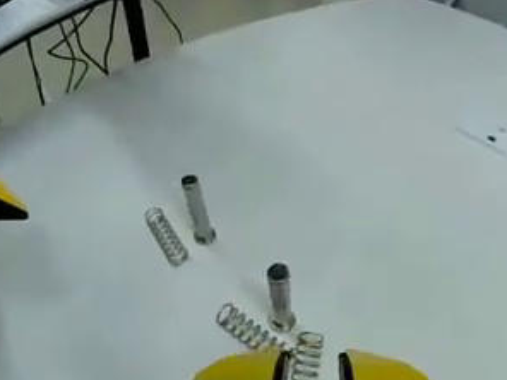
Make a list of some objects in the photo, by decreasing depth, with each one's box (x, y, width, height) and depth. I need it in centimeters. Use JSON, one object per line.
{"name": "metal bolt", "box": [182, 175, 34, 70], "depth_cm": 25.5}
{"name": "metal spring", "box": [146, 207, 42, 60], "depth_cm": 25.5}
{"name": "metal spring", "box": [216, 303, 70, 48], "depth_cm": 21.0}
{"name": "metal bolt", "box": [265, 264, 31, 68], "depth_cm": 20.4}

